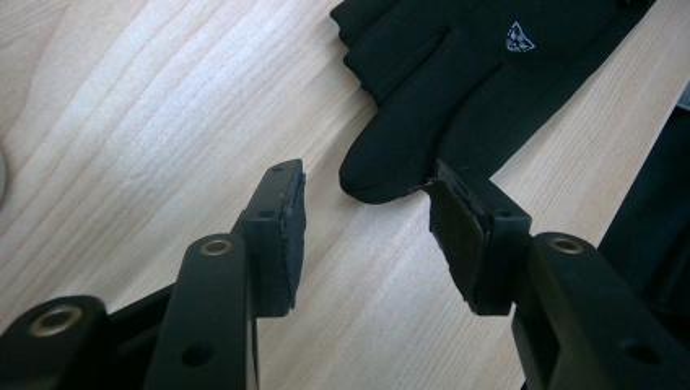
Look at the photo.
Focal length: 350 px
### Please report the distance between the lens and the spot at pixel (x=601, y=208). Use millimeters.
about 189 millimeters

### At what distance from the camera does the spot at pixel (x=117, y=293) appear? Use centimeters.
about 13.3 centimeters

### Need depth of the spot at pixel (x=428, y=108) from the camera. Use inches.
about 6.5 inches

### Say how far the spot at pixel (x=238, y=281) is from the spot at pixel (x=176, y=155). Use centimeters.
about 10.1 centimeters

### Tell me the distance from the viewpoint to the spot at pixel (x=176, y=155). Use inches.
about 5.7 inches

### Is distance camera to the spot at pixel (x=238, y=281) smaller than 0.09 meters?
yep

